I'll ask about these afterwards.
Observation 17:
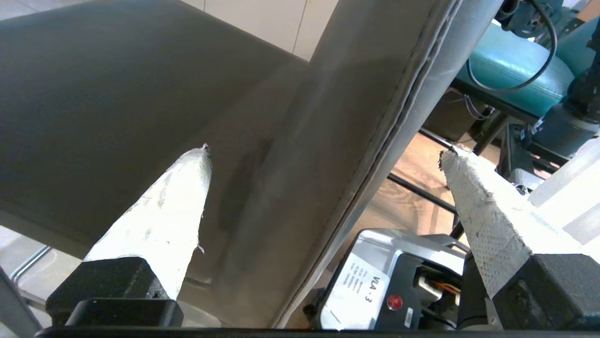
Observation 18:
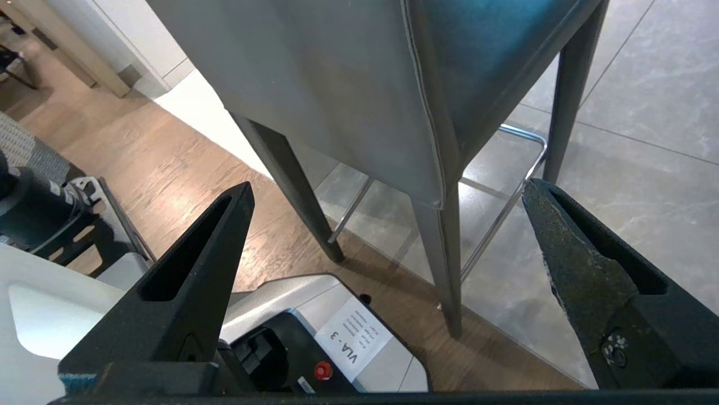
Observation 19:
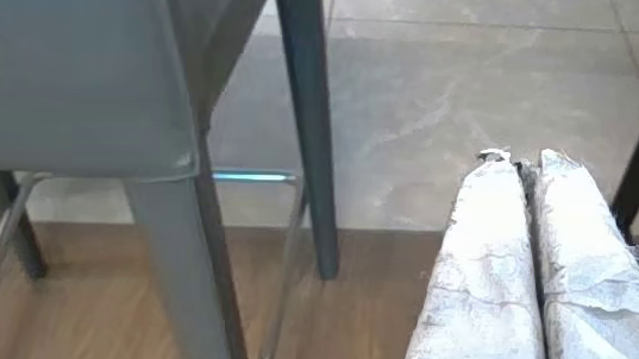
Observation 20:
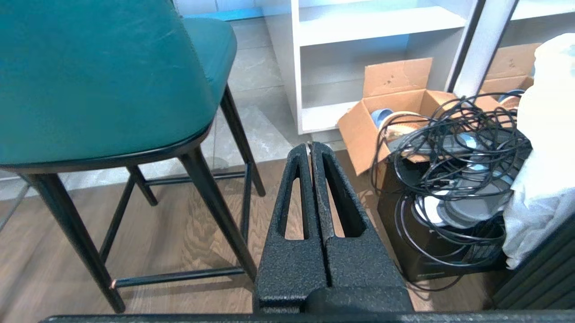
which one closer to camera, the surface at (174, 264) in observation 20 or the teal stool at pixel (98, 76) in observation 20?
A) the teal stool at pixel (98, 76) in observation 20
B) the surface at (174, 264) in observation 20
A
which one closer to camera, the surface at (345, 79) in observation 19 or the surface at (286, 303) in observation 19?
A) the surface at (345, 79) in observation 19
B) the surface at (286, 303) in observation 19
B
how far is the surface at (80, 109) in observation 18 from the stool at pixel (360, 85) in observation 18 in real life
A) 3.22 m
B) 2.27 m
B
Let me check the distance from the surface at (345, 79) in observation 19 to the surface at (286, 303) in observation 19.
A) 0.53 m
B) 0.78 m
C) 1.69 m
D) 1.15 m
A
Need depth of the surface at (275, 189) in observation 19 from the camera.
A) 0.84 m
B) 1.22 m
B
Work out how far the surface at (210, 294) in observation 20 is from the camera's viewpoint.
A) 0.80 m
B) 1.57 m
A
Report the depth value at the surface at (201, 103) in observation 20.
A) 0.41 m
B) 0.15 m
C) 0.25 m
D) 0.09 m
A
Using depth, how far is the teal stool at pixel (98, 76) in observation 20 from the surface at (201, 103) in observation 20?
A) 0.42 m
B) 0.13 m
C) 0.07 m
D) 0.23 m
B
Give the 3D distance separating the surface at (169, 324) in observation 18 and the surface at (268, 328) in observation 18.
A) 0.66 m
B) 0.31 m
A
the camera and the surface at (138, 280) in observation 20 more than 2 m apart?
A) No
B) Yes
A
